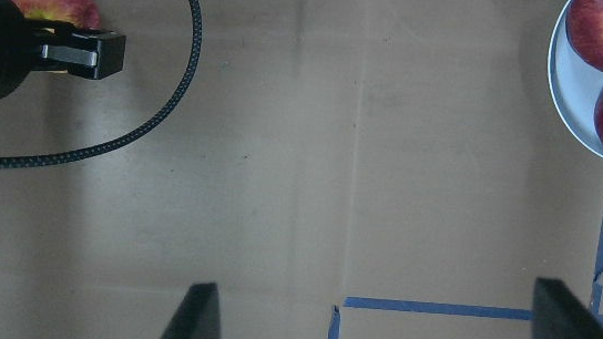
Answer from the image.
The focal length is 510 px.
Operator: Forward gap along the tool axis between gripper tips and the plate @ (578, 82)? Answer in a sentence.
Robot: Depth-wise, along the approach, the plate @ (578, 82) lies in front of the fingers by 28.3 centimeters.
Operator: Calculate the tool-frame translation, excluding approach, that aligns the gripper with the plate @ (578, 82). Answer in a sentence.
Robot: To center the plate @ (578, 82) on the tool axis, the gripper moves 19.1 centimeters to the right and 5.1 centimeters up.
